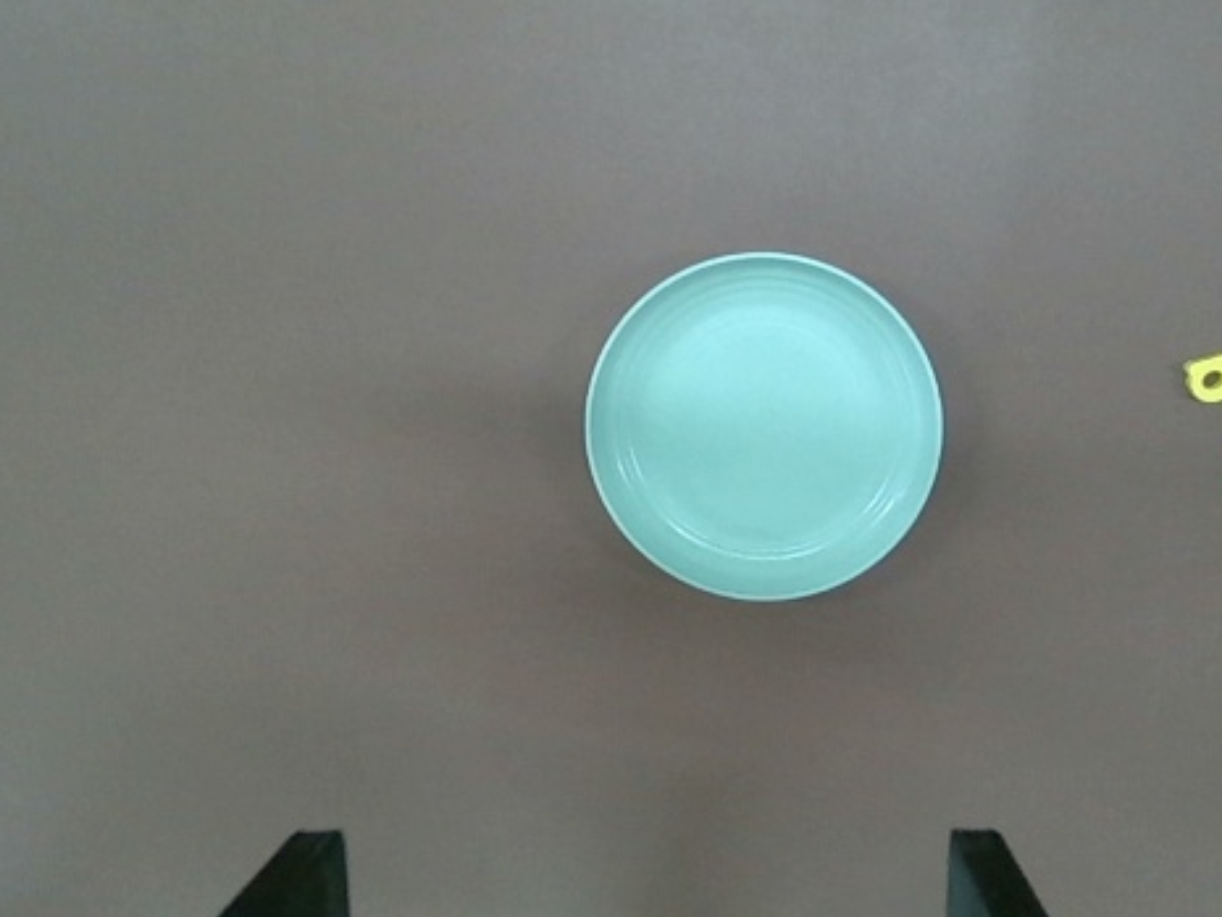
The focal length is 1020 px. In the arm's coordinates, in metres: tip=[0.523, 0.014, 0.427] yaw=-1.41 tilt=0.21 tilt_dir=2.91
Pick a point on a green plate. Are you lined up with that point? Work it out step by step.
Green plate: pixel (763, 408)
Going straight down, the gripper lands at: (757, 362)
Offset right in the picture ≈ 0.004 m
Offset up in the picture ≈ -0.027 m
Picture right, in the arm's axes = (cos(yaw), sin(yaw)) = (cos(-1.41), sin(-1.41)) = (0.160, -0.987)
Picture up, in the arm's axes = (-sin(yaw), cos(yaw)) = (0.987, 0.160)
Move = offset right · picture right + offset up · picture up = 0.004 · (0.160, -0.987) + (-0.027) · (0.987, 0.160) = (-0.026, -0.008) m
New position = tip + move = (0.523, 0.014) + (-0.026, -0.008) = (0.497, 0.006) m
Length of the move = √((-0.026)² + (-0.008)²) = 0.027 m
Lined up (within 0.02 m)? 0.027 ≥ 0.02, so no
